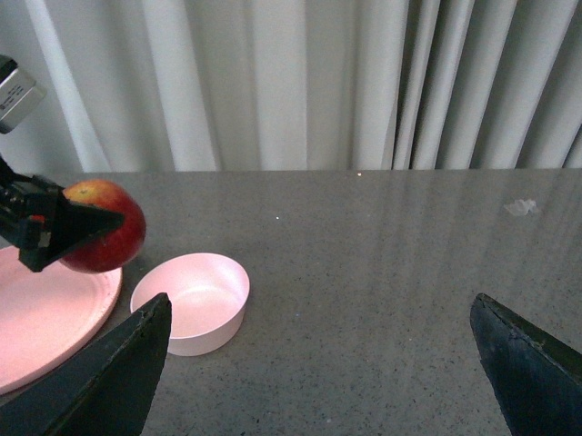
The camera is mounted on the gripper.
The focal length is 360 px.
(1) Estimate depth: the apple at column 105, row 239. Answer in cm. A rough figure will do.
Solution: It's about 30 centimeters away.
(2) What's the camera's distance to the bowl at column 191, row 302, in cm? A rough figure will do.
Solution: The bowl at column 191, row 302 sits about 41 centimeters away.
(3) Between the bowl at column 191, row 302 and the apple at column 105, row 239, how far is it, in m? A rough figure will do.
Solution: Just about 0.15 meters.
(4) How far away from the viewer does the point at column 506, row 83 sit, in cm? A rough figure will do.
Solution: Close to 61 centimeters.
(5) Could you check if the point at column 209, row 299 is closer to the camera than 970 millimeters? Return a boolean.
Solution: true
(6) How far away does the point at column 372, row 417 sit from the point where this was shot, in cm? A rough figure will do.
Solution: 31 centimeters, roughly.
